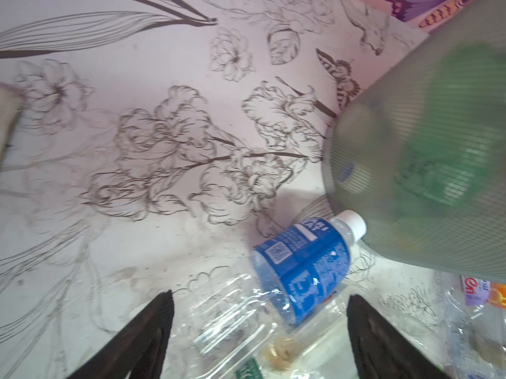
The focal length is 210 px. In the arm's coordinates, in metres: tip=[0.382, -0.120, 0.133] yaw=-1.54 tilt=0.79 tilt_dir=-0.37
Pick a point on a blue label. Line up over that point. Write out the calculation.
Blue label: pixel (306, 254)
Going straight down, the gripper lands at: (216, 272)
Error right in the image ≈ 0.062 m
Error up in the image ≈ 0.016 m
Image right, in the arm's axes = (cos(yaw), sin(yaw)) = (cos(-1.54), sin(-1.54)) = (0.031, -1.000)
Image up, in the arm's axes = (-sin(yaw), cos(yaw)) = (1.000, 0.031)
Move = error right · image right + error up · image up = 0.062 · (0.031, -1.000) + 0.016 · (1.000, 0.031) = (0.018, -0.062) m
Goal = tip + move = (0.382, -0.120) + (0.018, -0.062) = (0.400, -0.182) m
Distance to move = √(0.018² + (-0.062)²) = 0.065 m
Already lined up (within 0.02 m)? 0.065 ≥ 0.02, so no
